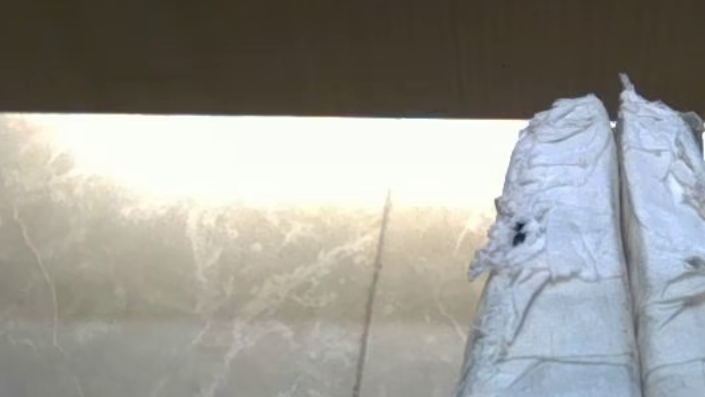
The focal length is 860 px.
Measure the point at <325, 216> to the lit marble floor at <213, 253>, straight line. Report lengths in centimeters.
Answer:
About 12 cm apart.
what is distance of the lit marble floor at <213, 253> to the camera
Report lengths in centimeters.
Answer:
93 cm from the camera.
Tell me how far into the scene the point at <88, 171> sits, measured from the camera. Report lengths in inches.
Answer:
Somewhere near 40 in.
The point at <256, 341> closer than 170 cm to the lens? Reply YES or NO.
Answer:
YES
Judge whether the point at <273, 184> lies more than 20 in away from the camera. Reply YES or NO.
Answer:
YES
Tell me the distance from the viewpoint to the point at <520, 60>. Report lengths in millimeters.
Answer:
The point at <520, 60> sits about 637 mm away.
